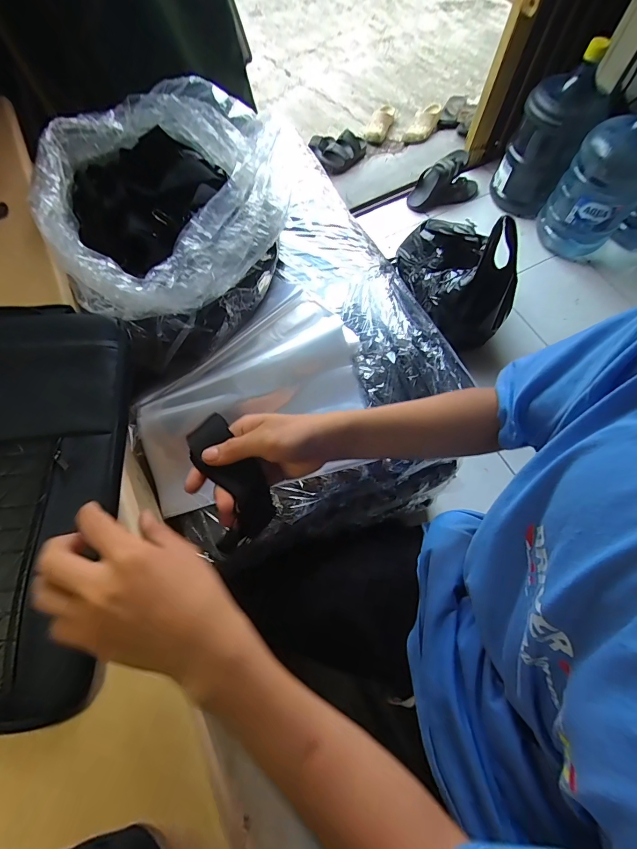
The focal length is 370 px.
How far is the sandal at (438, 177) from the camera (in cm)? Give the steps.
Endpoints: (406, 203), (476, 182)
Actual size ≈ 30.1 cm
Size in pixels = √((476 - 406)² + (203 - 182)²) = 73 px
Distance from the camera = focal length · actual size / size in pixels = 370 · 30.1 / 73 = 152.6 cm
